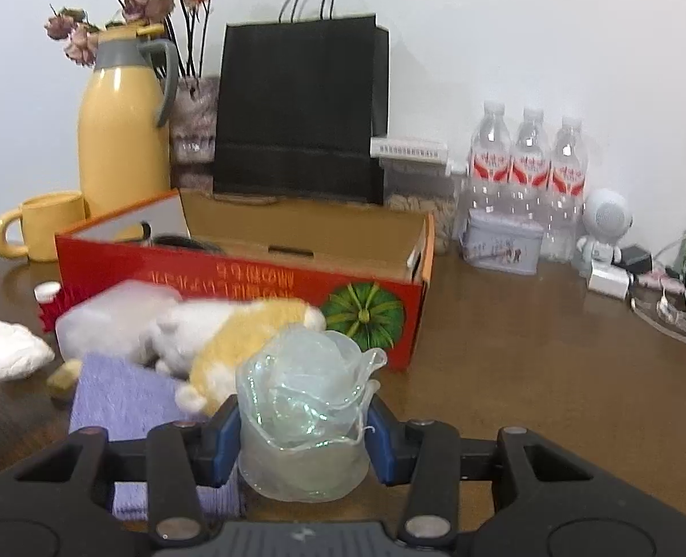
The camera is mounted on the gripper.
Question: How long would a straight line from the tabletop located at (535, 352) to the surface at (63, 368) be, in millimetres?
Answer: about 369 millimeters

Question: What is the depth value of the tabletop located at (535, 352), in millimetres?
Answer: about 339 millimeters

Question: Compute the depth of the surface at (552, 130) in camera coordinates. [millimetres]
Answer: about 581 millimeters

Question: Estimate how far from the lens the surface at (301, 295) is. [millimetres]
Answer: about 290 millimeters

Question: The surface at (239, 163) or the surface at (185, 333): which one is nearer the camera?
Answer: the surface at (185, 333)

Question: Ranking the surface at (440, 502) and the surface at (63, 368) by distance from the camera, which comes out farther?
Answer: the surface at (63, 368)

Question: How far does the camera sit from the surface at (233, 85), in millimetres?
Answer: about 594 millimeters

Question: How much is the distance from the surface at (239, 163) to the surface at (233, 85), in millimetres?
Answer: about 126 millimeters

